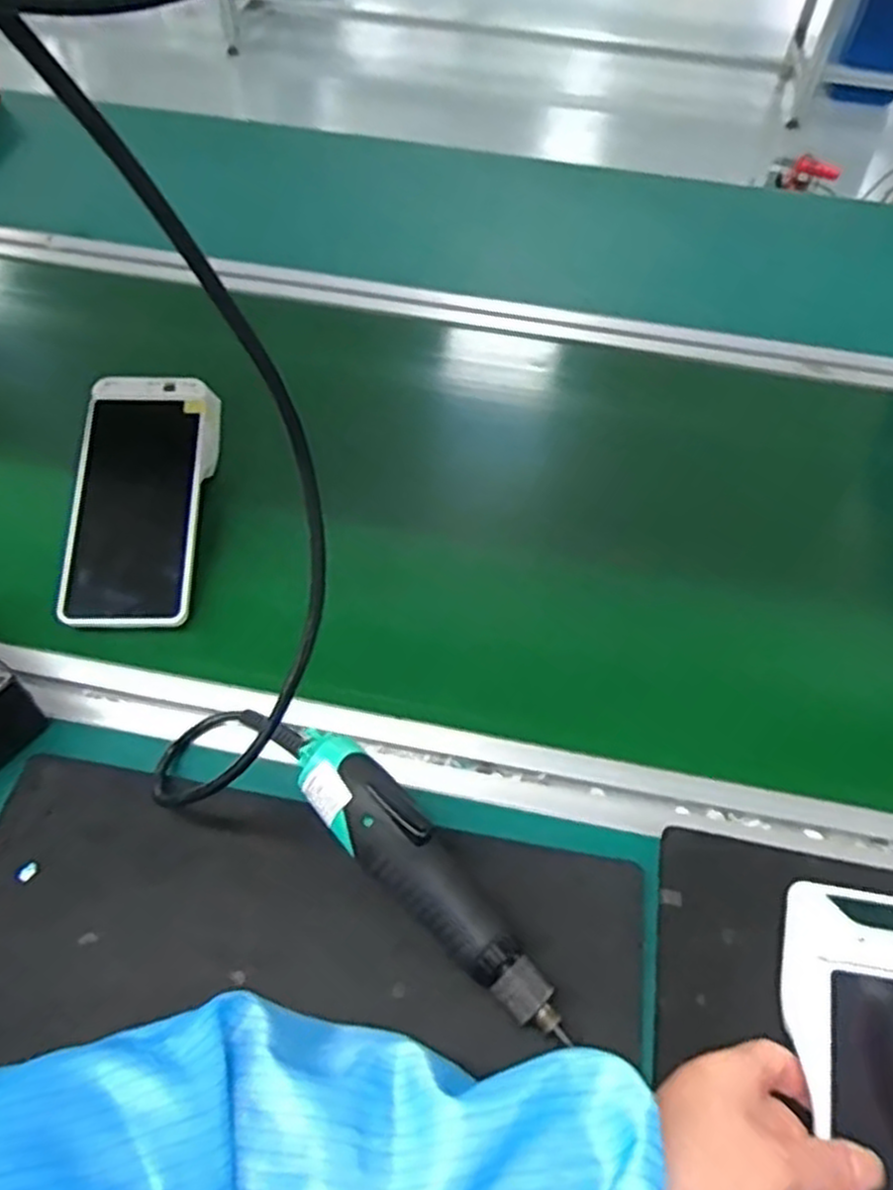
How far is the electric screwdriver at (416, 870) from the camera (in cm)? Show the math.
Edges: (301, 745), (570, 1040)
Real size across the view ≈ 20.3 cm
Size in the image = √((570 - 301)² + (1040 - 745)²) = 399 px
Focal length ≈ 780 px
Distance = focal length · real size / size in the image = 780 · 20.3 / 399 = 39.7 cm
